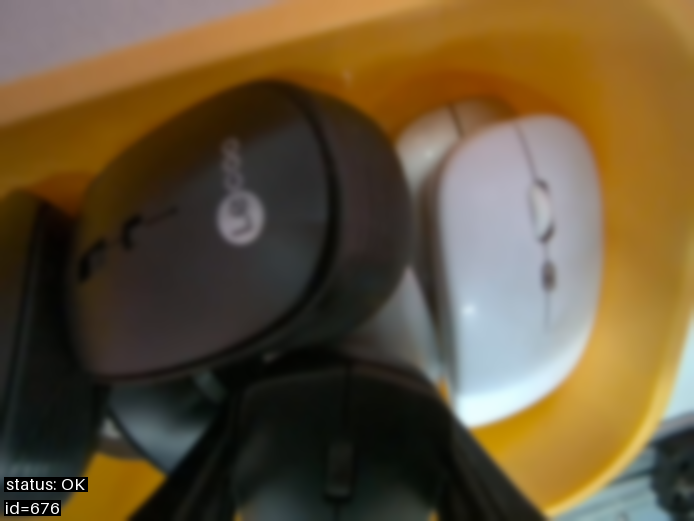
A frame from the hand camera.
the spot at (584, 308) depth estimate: 11.1 centimetres
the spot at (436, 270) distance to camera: 9.9 centimetres
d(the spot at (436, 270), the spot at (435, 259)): 0.4 centimetres
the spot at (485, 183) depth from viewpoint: 9.1 centimetres
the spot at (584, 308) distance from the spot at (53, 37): 20.6 centimetres
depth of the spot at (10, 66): 9.4 centimetres
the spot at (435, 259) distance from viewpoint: 9.9 centimetres
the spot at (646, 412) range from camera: 11.5 centimetres
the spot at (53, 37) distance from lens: 9.2 centimetres
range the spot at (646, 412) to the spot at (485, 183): 10.5 centimetres
